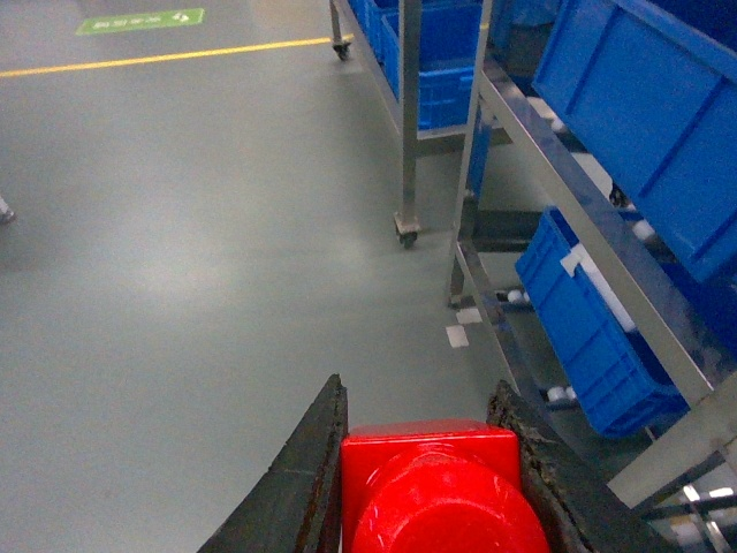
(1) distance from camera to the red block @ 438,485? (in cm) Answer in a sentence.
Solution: The red block @ 438,485 sits about 6.5 centimetres away.
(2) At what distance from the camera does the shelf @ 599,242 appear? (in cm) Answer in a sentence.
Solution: Its depth is about 53.1 centimetres.
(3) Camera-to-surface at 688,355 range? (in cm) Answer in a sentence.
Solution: I'd estimate 42.2 centimetres.
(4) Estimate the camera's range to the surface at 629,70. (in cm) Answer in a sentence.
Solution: The camera is 54.3 centimetres from the surface at 629,70.
